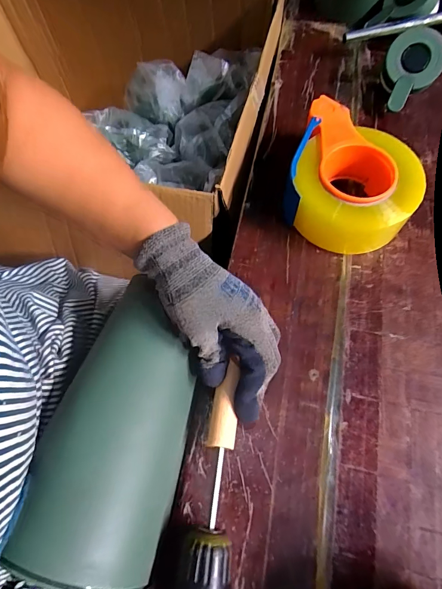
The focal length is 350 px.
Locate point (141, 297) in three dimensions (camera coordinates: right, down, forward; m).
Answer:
(-0.074, 0.003, 0.325)

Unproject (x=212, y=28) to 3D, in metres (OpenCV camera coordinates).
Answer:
(-0.019, -0.571, 0.747)

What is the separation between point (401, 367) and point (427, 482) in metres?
0.099

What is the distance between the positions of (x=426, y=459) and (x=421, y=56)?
0.481 meters

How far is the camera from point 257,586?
0.273 meters

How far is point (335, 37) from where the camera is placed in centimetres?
55.3

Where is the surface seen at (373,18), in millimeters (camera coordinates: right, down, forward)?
(231, -419, 528)

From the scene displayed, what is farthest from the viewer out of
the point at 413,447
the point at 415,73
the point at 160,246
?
the point at 415,73

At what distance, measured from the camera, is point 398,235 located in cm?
39.8

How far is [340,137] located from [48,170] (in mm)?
300

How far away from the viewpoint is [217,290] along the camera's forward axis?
0.268 m

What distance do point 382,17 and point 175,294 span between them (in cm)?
55.9

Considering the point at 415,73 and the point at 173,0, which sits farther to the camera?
the point at 173,0

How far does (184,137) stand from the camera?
556 mm

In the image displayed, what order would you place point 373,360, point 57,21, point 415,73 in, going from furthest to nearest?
point 57,21, point 415,73, point 373,360

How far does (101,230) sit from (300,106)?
0.359 m

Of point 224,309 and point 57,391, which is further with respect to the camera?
point 57,391

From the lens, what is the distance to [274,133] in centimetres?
46.6

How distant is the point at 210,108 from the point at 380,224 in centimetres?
38.5

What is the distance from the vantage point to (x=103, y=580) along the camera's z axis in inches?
9.12

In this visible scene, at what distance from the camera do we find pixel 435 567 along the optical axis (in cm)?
27.3

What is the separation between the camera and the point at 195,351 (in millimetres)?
319

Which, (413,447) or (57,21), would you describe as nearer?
(413,447)
